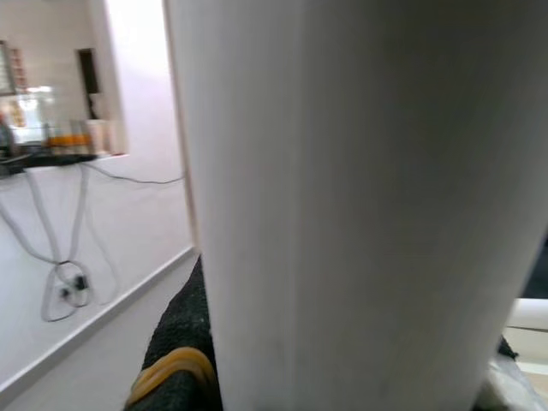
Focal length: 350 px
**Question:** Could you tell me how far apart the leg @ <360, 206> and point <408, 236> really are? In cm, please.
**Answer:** It's about 0.7 centimeters.

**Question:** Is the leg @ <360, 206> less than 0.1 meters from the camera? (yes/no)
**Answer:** yes

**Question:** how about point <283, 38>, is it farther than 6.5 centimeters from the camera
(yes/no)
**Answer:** no

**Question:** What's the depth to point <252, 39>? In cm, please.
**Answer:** Somewhere near 4.1 centimeters.

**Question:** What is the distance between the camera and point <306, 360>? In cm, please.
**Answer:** It's roughly 5.2 centimeters from the lens.

